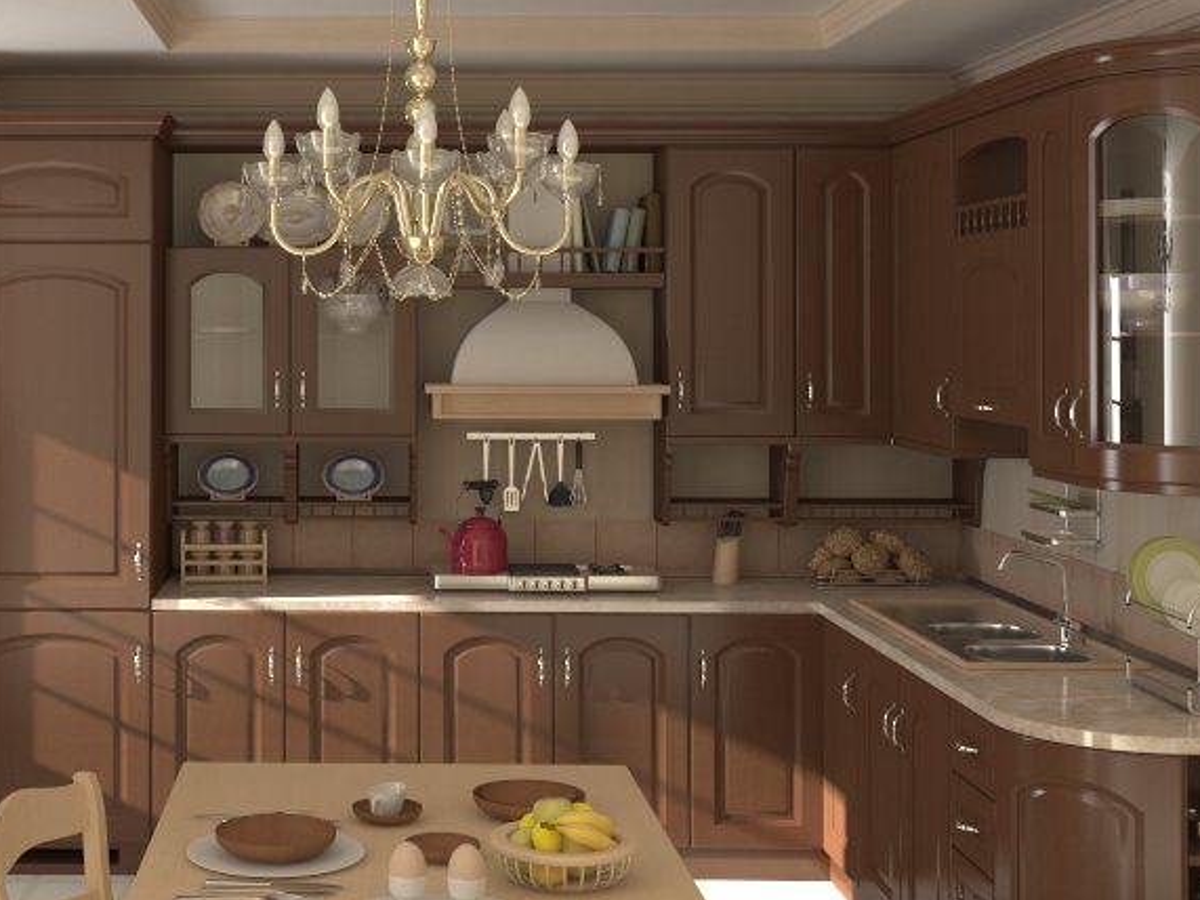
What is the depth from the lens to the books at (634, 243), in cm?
608.7
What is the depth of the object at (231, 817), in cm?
337.3
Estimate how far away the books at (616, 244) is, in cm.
609.8
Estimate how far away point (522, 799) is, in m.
3.358
